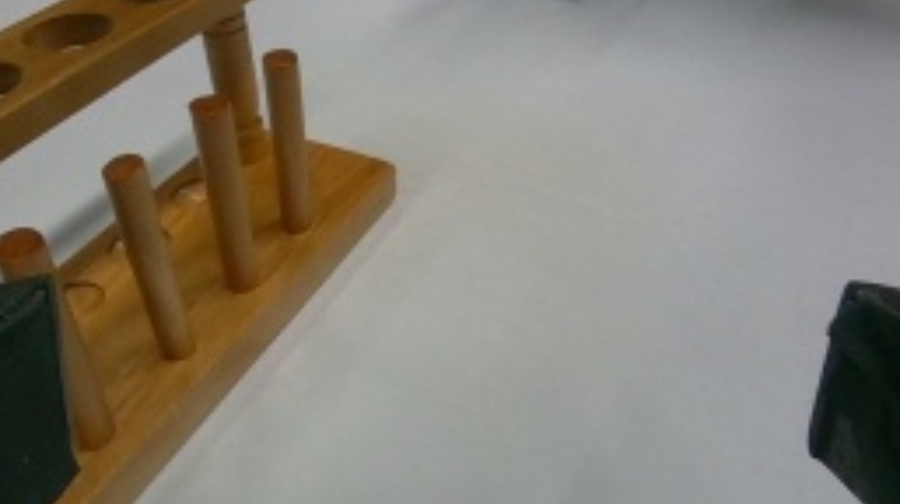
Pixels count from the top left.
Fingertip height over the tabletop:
8.0 centimetres.
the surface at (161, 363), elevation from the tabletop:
1.6 centimetres.
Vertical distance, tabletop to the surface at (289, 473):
0.0 centimetres.
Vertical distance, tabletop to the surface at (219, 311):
1.5 centimetres.
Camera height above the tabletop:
16.2 centimetres.
